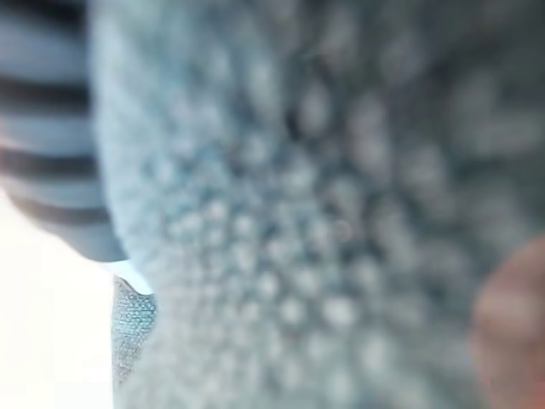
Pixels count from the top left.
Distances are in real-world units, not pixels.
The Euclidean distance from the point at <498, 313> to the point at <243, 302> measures 37 mm.
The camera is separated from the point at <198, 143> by 49 mm.
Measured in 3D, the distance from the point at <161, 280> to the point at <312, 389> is 41 mm.
